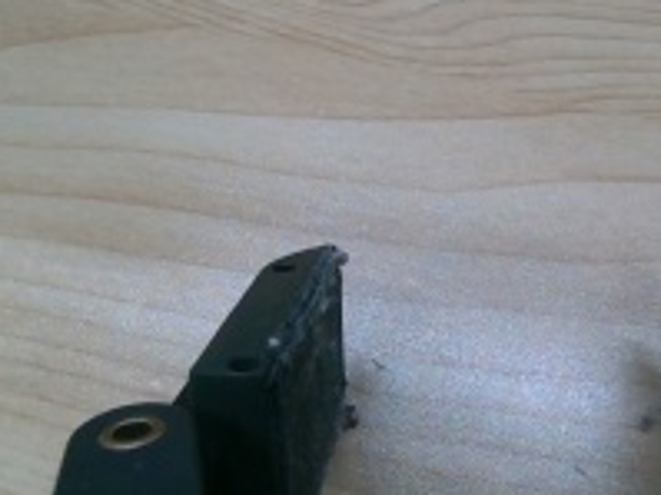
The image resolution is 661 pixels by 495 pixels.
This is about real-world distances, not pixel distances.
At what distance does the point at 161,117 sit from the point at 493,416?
8.3 centimetres

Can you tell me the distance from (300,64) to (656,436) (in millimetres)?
95

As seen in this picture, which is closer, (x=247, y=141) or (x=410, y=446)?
(x=410, y=446)

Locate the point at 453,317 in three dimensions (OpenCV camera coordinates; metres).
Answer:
(0.020, 0.011, 0.113)

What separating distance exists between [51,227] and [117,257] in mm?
14

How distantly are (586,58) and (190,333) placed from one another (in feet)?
0.30

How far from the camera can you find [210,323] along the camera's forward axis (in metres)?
0.12

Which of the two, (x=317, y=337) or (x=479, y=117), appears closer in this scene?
(x=317, y=337)

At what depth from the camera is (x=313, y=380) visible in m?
0.08

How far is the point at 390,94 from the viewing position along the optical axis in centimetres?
13.9

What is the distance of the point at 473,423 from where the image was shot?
103mm

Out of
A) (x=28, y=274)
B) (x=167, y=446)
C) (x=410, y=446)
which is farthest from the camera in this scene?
(x=28, y=274)

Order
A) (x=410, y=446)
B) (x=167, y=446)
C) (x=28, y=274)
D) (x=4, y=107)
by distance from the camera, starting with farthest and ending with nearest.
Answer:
(x=4, y=107) > (x=28, y=274) > (x=410, y=446) > (x=167, y=446)

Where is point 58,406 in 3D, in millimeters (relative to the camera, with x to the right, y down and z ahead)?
(-40, 24, 114)

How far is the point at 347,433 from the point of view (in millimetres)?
105

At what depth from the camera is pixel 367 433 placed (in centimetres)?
10.5

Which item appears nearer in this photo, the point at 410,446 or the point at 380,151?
the point at 410,446

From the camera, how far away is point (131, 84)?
0.487 feet

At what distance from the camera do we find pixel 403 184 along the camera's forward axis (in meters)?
0.13

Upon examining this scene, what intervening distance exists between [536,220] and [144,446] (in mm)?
78

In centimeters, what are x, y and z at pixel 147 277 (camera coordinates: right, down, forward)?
(-2.9, 0.5, 12.4)

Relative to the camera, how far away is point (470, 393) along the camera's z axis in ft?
0.35

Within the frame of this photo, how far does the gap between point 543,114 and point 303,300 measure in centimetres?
7.2
